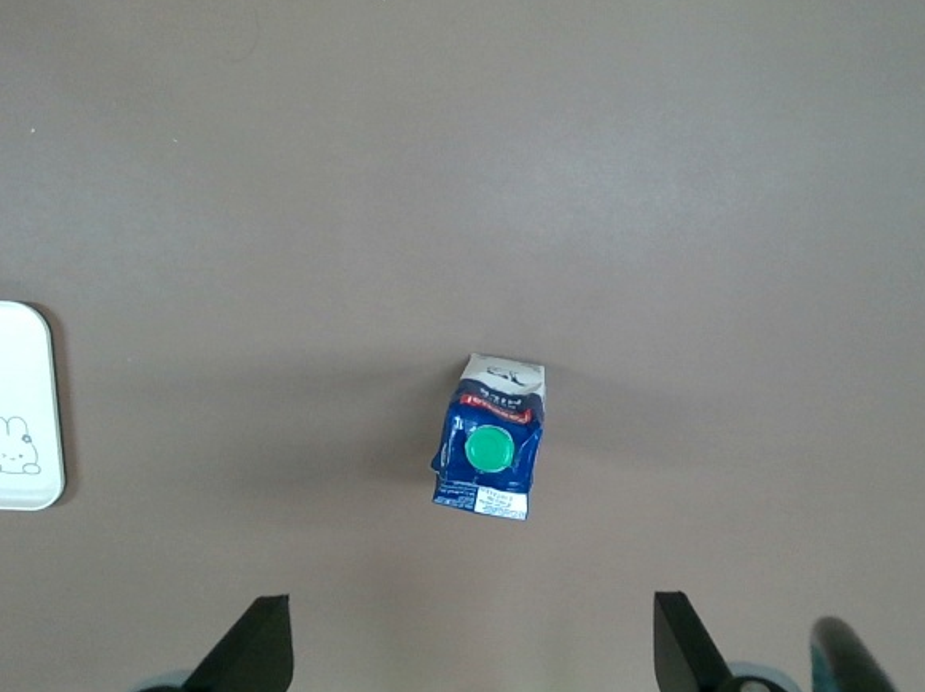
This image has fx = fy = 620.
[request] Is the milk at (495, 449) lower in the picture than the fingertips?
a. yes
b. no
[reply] b
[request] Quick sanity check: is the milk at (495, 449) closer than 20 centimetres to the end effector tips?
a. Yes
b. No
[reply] b
